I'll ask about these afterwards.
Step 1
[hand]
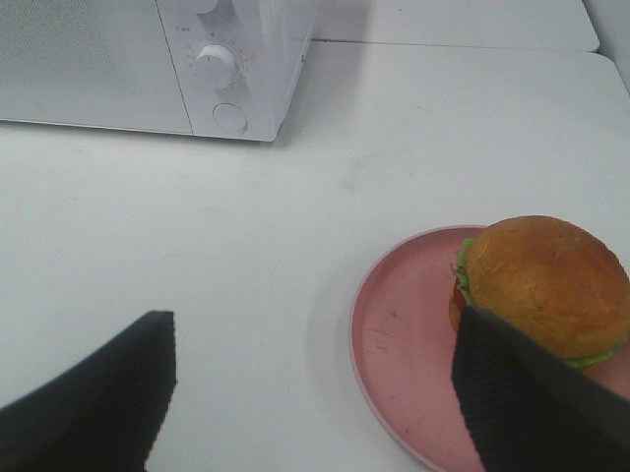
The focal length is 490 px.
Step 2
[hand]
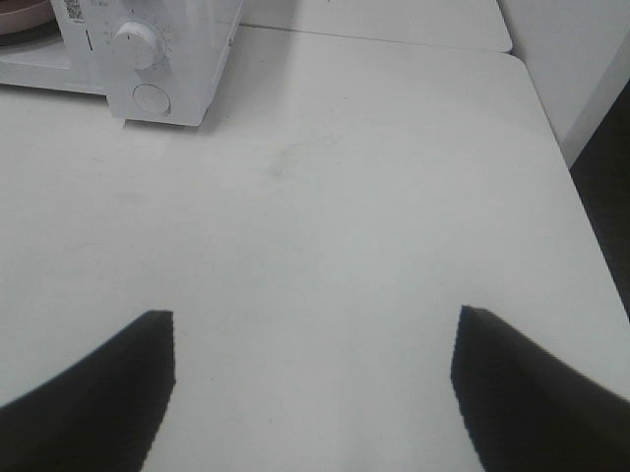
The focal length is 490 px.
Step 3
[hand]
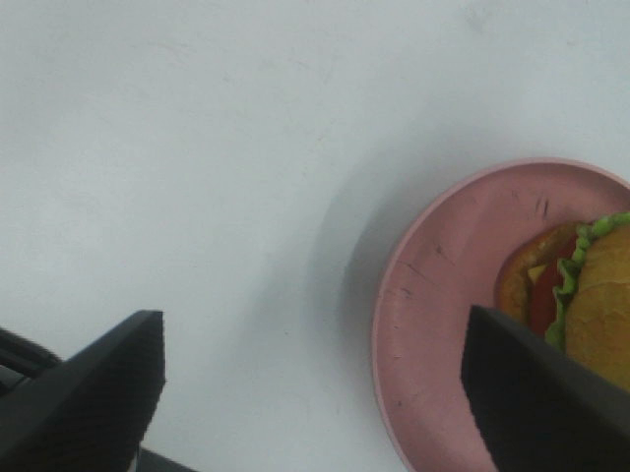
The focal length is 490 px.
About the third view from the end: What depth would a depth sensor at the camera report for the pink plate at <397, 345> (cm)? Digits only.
38.3
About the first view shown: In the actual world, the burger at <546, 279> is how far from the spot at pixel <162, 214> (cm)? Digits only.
35.1
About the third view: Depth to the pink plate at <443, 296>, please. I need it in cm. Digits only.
28.8
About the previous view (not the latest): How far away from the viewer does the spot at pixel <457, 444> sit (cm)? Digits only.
34.3
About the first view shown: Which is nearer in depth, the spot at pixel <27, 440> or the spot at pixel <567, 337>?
spot at pixel <27, 440>
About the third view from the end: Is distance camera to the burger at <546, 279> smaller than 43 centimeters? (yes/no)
Yes.
